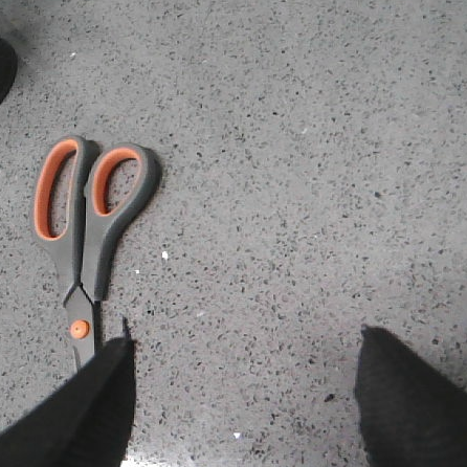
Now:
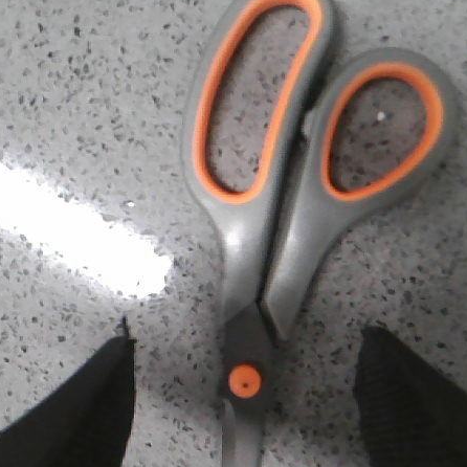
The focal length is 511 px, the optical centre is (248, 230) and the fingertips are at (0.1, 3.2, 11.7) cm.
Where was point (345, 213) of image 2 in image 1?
[109, 221]
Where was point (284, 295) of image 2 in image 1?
[88, 274]
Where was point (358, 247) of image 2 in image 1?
[132, 241]
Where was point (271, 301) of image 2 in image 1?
[84, 280]
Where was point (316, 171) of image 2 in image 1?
[92, 208]
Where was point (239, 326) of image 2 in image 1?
[71, 301]
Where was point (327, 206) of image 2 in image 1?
[99, 221]
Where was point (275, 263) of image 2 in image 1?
[82, 261]
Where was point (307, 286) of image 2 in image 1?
[101, 266]
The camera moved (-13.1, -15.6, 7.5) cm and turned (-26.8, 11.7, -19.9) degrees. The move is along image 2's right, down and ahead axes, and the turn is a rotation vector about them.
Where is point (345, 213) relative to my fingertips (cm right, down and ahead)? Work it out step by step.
Same point in image 1: (109, 221)
Lens distortion: small
Without the rotation = (109, 221) rotated by (26.8, -11.7, 19.9) degrees = (18, -133)
Shift in y = -133 − 213 = -346 px
Pixels from centre = -133 − 230 = -363 px
Depth = (focal length × move down − pixels from centre × move ahead) ÷ shift = (511 × (-15.6) − (-363) × 7.5) ÷ (-346) = (-7971.6 − (-2722.5)) ÷ (-346) = -5249.1 ÷ (-346) = 15.2 cm
Right of the camera = (x − centre x) × depth ÷ focal length = (345 − 248) × 15.2 ÷ 511 = 2.9 cm
Down from the camera = (y − centre y) × depth ÷ focal length = (213 − 230) × 15.2 ÷ 511 = -0.5 cm
Offset = (right, down, depth) − fingertips = (2.9, -0.5, 15.2) − (0.1, 3.2, 11.7) = (2.8, -3.7, 3.5) cm
Between the fingers? no
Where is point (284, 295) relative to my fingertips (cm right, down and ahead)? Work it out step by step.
Same point in image 1: (88, 274)
Lens distortion: small
Without the rotation = (88, 274) rotated by (26.8, -11.7, 19.9) degrees = (-21, -73)
Shift in y = -73 − 295 = -368 px
Pixels from centre = -73 − 230 = -303 px
Depth = (focal length × move down − pixels from centre × move ahead) ÷ shift = (511 × (-15.6) − (-303) × 7.5) ÷ (-368) = (-7971.6 − (-2272.5)) ÷ (-368) = -5699.1 ÷ (-368) = 15.5 cm
Right of the camera = (x − centre x) × depth ÷ focal length = (284 − 248) × 15.5 ÷ 511 = 1.1 cm
Down from the camera = (y − centre y) × depth ÷ focal length = (295 − 230) × 15.5 ÷ 511 = 2.0 cm
Offset = (right, down, depth) − fingertips = (1.1, 2.0, 15.5) − (0.1, 3.2, 11.7) = (1.0, -1.2, 3.8) cm
Between the fingers? no
